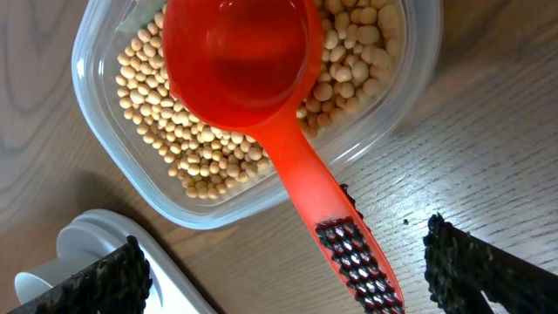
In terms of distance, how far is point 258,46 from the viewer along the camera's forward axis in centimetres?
12.6

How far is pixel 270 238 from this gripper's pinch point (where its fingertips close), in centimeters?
14.0

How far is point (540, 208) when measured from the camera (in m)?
0.146

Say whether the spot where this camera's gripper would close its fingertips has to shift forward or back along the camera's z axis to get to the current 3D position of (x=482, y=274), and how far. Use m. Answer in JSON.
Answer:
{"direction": "back", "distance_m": 0.026}

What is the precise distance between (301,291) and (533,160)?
184mm

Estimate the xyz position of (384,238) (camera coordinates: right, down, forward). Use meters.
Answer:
(0.072, 0.056, 0.189)

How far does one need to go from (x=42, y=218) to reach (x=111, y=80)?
1.177 ft

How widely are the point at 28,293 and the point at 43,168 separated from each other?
139mm

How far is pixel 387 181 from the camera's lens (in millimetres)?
174

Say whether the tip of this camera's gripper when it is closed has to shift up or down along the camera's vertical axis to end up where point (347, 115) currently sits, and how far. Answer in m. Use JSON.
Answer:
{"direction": "up", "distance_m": 0.051}

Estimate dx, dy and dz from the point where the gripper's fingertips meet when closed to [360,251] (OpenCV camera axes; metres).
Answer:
(0.032, 0.002, 0.013)

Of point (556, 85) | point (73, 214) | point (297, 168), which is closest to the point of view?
point (297, 168)

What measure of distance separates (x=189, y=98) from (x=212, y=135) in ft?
0.112

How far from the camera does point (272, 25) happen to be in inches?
4.81

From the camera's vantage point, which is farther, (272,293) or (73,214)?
(73,214)

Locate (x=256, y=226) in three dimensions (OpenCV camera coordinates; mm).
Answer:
(-16, 58, 232)

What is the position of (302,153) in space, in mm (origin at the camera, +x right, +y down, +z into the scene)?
(10, -1, 103)

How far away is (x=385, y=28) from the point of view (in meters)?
0.100

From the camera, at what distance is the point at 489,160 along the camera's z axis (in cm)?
14.8

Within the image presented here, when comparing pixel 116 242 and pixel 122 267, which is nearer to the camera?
pixel 122 267

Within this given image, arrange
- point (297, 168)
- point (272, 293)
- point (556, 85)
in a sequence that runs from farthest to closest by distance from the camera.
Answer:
point (272, 293)
point (556, 85)
point (297, 168)

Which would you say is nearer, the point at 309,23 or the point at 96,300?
the point at 96,300

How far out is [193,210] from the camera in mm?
148

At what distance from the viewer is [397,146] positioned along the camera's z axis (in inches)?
6.47

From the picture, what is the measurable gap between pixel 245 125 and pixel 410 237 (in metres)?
0.137

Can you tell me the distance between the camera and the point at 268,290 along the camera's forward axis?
0.835ft

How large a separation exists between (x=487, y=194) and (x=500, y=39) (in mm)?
80
